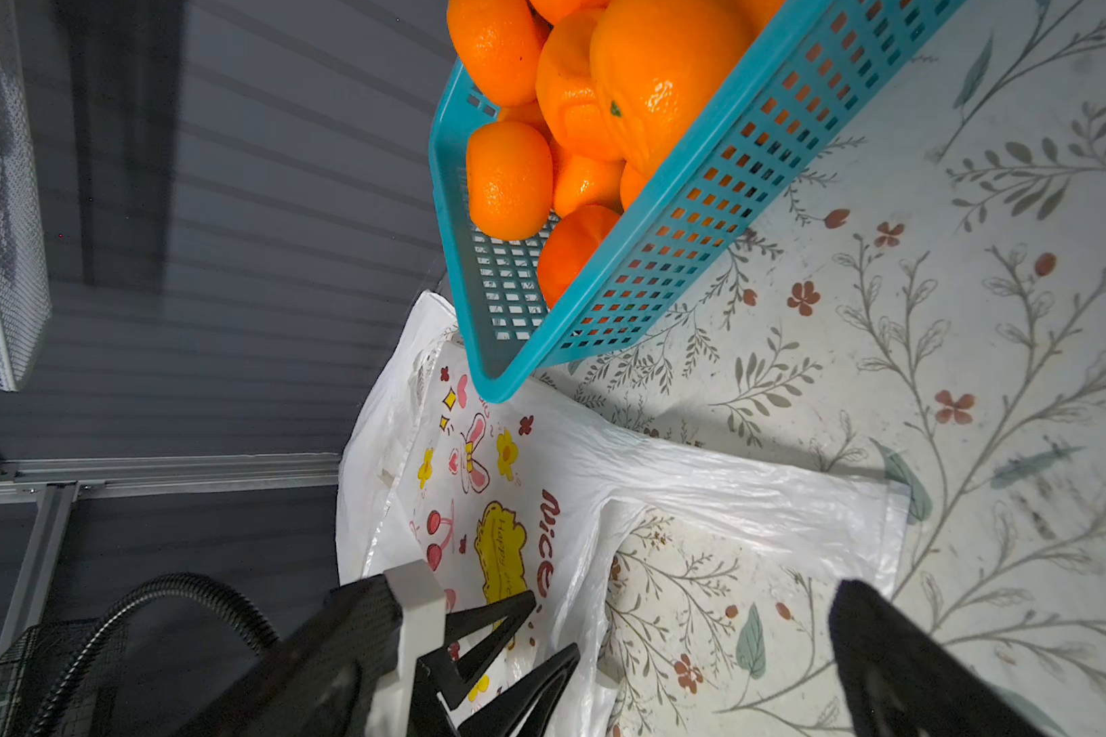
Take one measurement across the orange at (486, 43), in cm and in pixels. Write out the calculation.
Real size ≈ 5.3 cm
Edge pixels: (460, 59), (534, 16)
Size in the image = sqrt((534 - 460)^2 + (59 - 16)^2) = 86 px
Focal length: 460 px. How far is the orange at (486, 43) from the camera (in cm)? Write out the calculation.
Distance = focal length * real size / size in the image = 460 * 5.3 / 86 = 28.3 cm
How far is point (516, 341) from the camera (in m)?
0.29
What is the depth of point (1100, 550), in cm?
14.7
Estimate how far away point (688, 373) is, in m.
0.28
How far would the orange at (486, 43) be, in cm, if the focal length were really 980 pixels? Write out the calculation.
Distance = focal length * real size / size in the image = 980 * 5.3 / 86 = 60.4 cm
